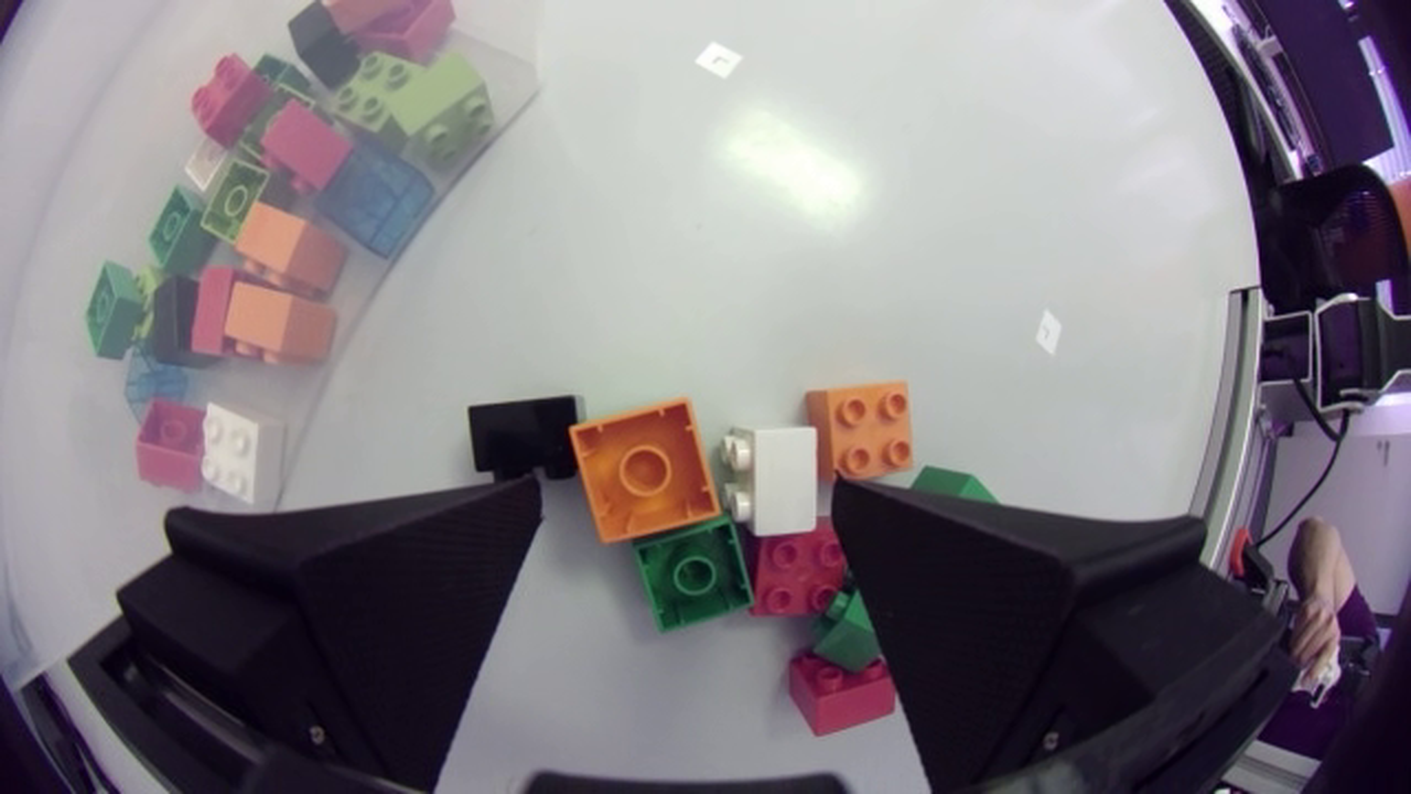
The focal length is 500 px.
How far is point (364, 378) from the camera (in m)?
0.16
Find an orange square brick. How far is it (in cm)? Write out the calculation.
Position in the image: (649, 486)
Opposite edges: (627, 412), (661, 529)
Size in pixels = √((661 - 627)² + (529 - 412)²) = 122 px
Physical size ≈ 3.1 cm
Distance = focal length · physical size / size in pixels = 500 · 3.1 / 122 = 12.7 cm
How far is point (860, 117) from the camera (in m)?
0.19
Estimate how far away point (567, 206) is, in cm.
17.1
